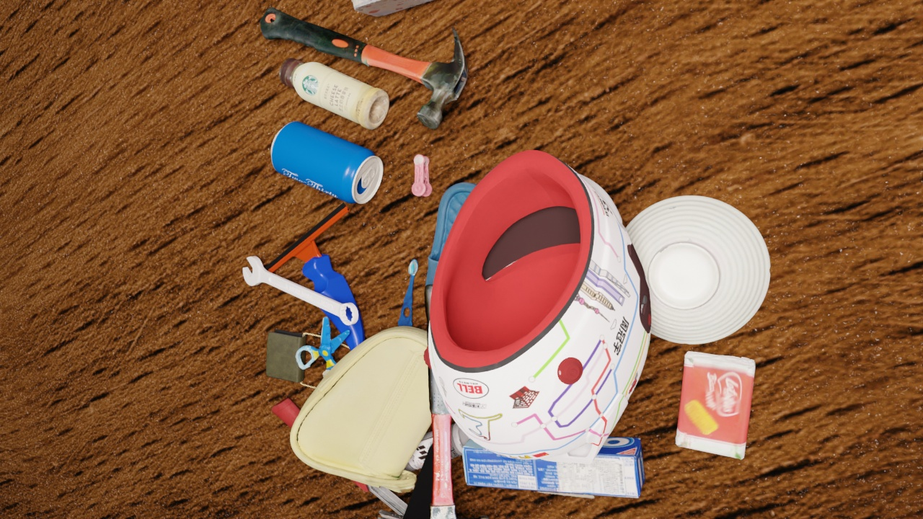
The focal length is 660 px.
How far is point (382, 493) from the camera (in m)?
0.951
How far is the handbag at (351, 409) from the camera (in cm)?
89.4
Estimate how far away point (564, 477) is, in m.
0.816
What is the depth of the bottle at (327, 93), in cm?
92.2
